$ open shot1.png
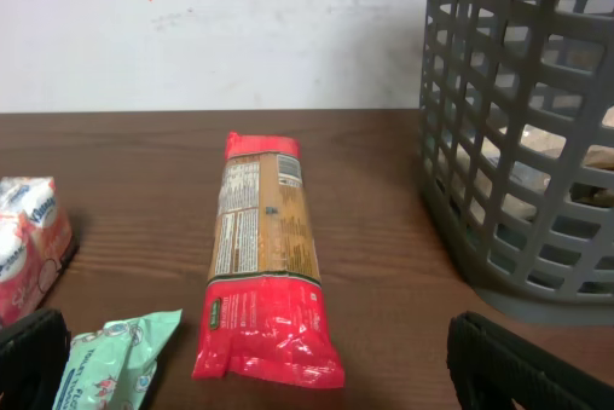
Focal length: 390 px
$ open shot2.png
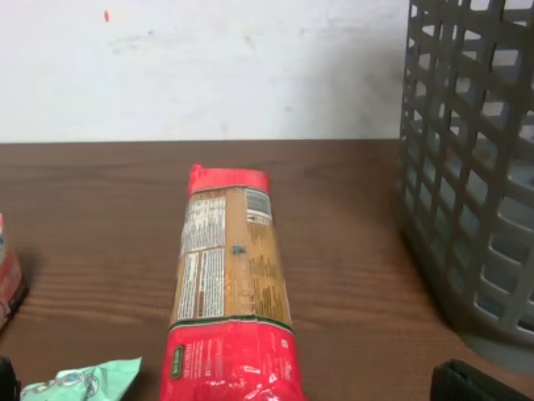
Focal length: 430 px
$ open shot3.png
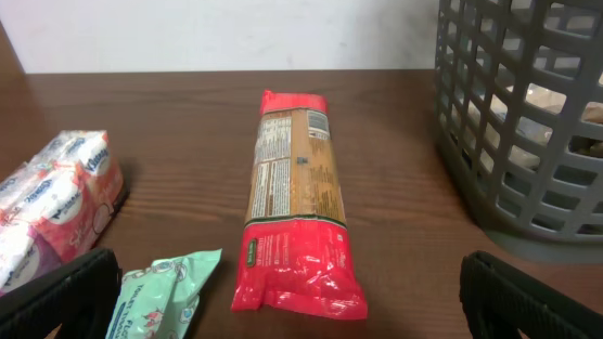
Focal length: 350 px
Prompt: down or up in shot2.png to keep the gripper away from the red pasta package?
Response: Up.

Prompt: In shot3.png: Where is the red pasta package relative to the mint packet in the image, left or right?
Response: Right.

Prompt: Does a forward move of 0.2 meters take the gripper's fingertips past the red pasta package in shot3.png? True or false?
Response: True.

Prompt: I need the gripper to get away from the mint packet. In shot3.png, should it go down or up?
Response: Up.

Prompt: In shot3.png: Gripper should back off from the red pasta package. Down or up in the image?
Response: Up.

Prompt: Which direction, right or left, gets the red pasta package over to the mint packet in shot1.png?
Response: Left.

